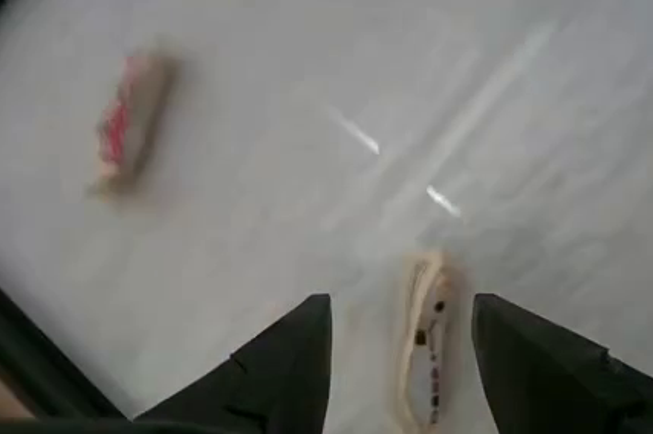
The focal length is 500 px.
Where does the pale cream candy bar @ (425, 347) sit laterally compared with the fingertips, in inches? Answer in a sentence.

Lining my fingers up with the pale cream candy bar @ (425, 347) takes a sideways move of 0.7 in right.

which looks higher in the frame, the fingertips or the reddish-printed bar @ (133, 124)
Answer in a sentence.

In the frame, the reddish-printed bar @ (133, 124) appears higher than the fingertips.

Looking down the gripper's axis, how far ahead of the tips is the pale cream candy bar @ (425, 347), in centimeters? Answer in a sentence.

Projected onto the approach axis, the distance from the fingertips to the pale cream candy bar @ (425, 347) comes to 7.8 cm.

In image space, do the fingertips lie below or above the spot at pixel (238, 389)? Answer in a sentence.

The fingertips appear above the spot at pixel (238, 389) in the camera image.

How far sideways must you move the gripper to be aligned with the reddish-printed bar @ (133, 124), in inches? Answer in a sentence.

The off-center distance of the reddish-printed bar @ (133, 124) from the gripper centerline is 4.4 in left.

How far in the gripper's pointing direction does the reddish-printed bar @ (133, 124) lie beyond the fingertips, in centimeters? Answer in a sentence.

In the gripper's forward direction, the gap from the tips to the reddish-printed bar @ (133, 124) measures 13.1 cm.

